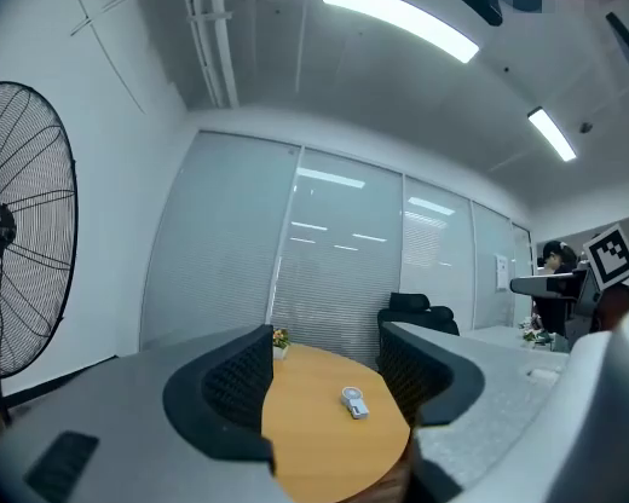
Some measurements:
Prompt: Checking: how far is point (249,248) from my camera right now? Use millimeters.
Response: ~1477 mm

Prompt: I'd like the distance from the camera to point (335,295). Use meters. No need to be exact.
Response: ~1.51 m

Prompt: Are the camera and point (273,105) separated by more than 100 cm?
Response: Yes

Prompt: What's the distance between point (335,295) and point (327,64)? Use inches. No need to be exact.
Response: ~107 in

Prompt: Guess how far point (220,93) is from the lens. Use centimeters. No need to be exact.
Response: ~146 cm

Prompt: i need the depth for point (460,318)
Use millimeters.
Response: ~1632 mm

